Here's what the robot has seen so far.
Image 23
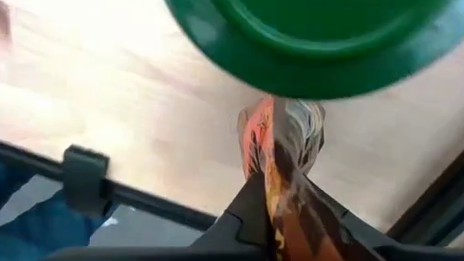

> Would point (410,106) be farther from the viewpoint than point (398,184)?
No
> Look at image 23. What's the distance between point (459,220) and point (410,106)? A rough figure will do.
77 mm
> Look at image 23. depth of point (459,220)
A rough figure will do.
162 mm
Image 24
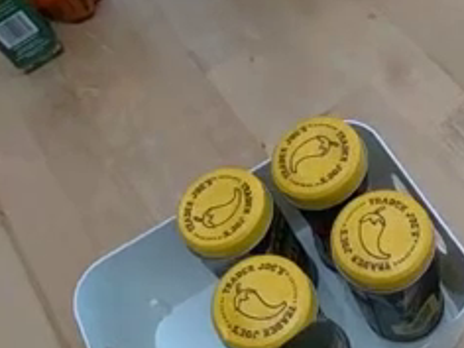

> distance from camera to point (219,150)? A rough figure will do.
491 mm
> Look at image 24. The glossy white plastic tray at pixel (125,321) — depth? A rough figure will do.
404 mm
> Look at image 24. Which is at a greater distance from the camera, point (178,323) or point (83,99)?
Point (83,99)
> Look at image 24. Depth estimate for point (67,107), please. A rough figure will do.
567 mm
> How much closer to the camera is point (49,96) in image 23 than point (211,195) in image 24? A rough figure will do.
158 mm
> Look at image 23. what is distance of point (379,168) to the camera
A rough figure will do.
168 mm
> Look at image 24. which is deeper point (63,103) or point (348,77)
Point (63,103)
